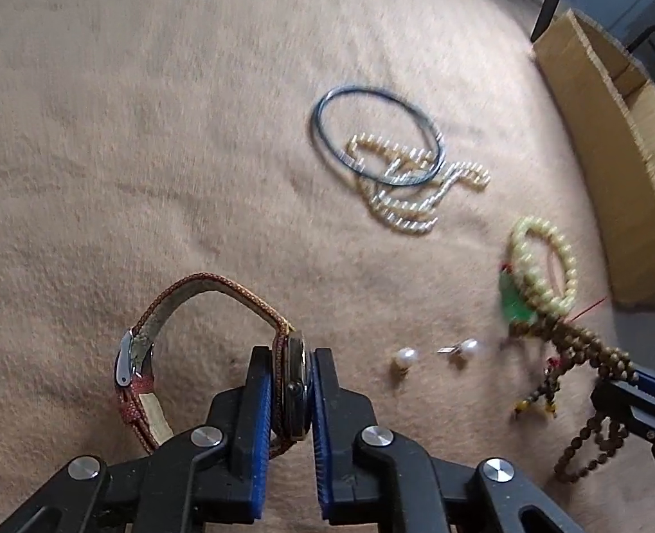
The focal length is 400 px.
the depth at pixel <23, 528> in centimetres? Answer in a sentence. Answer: I'd estimate 4.2cm.
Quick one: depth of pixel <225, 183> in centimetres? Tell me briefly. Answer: Roughly 16.0cm.
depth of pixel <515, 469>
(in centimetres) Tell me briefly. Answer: About 6.7cm from the camera.
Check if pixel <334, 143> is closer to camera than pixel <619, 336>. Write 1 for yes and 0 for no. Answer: 1
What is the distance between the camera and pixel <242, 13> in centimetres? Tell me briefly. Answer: 19.9cm, roughly.
